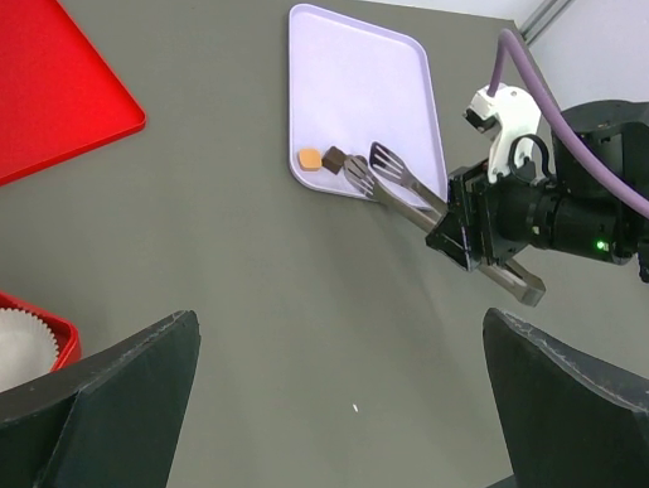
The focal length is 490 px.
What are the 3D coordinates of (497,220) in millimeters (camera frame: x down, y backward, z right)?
(-21, -438, 155)

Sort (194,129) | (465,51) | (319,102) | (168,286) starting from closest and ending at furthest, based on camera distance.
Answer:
1. (168,286)
2. (194,129)
3. (319,102)
4. (465,51)

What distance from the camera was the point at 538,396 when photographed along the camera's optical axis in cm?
10.5

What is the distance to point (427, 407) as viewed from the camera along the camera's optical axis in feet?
1.723

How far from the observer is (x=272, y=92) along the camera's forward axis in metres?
0.633

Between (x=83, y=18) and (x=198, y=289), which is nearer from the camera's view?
(x=198, y=289)

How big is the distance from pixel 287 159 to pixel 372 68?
0.744 ft

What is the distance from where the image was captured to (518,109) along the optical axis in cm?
41.0

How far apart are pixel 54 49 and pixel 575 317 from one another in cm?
72.1

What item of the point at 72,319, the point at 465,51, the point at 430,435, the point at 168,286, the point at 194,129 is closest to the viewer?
the point at 72,319

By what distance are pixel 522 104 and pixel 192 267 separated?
34.2 centimetres

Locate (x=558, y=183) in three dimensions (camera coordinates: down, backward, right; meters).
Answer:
(-0.046, -0.372, 0.179)

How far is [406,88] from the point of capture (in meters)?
0.728

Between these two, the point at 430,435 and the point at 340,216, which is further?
the point at 340,216

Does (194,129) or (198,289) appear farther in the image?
(194,129)

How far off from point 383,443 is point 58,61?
530 mm

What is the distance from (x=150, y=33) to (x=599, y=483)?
65.2cm

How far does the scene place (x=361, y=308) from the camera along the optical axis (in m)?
0.547

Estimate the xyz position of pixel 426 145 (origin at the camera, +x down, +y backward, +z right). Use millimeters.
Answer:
(-138, -693, 144)

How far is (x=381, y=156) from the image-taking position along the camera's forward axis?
1.890 feet

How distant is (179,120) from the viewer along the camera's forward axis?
22.22 inches

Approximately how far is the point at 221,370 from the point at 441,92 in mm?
538

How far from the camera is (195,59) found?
2.000ft
